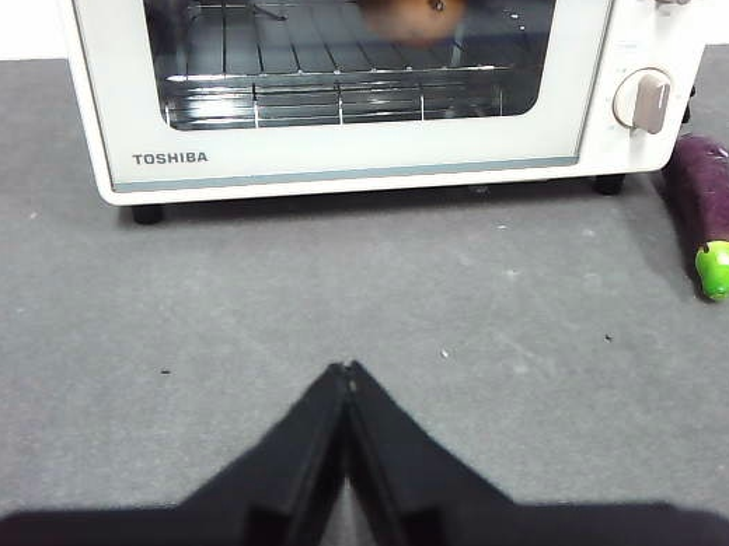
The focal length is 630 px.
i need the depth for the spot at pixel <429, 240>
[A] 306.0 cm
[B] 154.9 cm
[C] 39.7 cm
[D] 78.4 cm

C

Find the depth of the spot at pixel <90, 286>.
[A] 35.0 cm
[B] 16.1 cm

A

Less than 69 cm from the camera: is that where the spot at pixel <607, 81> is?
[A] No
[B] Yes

B

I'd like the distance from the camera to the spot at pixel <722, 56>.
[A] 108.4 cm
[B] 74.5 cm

B

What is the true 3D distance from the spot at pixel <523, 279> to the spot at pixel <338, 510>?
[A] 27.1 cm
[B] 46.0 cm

A

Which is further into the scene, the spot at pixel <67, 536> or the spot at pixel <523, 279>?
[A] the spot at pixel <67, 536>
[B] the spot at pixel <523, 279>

B

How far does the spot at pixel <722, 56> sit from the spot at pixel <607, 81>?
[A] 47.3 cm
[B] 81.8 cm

A

